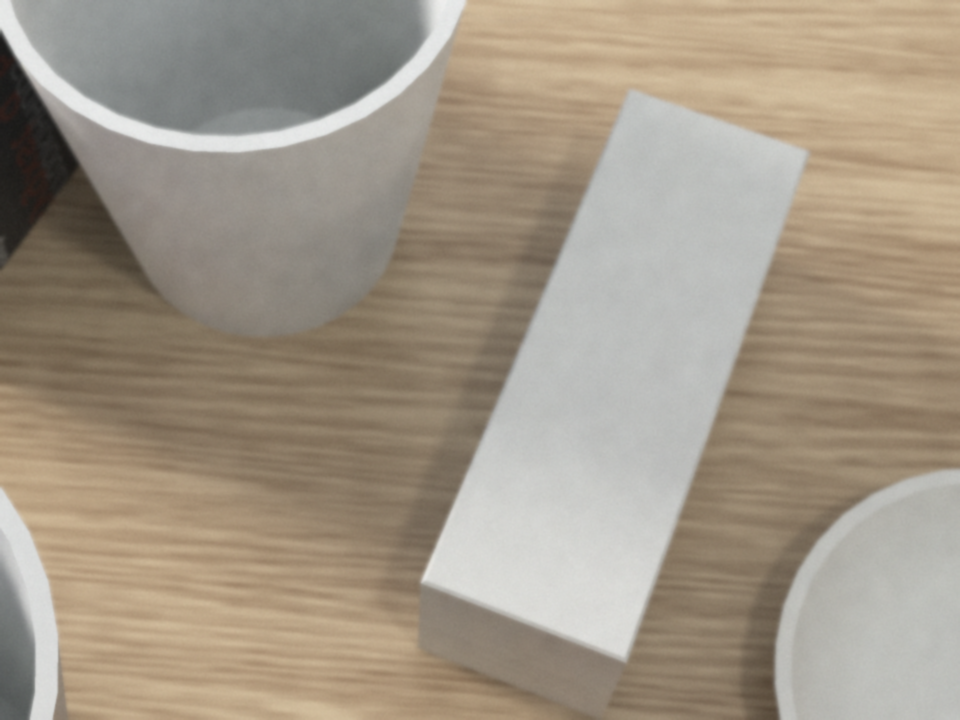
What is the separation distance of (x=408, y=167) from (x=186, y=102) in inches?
2.89

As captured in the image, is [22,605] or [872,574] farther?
[872,574]

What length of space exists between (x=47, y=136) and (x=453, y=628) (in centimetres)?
13.6

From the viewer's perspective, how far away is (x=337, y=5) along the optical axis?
0.36m

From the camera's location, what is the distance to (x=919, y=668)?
0.35m

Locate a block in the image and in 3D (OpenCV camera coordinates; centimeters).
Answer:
(609,406), at (2.4, 0.9, 32.5)

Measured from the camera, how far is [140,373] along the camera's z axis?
37.0cm

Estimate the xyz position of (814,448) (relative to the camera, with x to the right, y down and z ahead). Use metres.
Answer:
(0.070, 0.019, 0.370)

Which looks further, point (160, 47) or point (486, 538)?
point (160, 47)

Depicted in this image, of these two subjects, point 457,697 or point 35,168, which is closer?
point 457,697

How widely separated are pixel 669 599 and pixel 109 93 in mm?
152

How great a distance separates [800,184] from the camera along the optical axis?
0.40 metres

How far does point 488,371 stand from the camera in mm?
374

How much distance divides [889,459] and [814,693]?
5.9 centimetres

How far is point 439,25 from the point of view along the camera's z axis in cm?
29.6

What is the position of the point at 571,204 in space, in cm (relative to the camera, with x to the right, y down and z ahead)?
(2.0, -3.5, 39.2)

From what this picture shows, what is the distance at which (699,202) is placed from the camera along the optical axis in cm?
34.4

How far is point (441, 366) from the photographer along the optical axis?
37.4cm
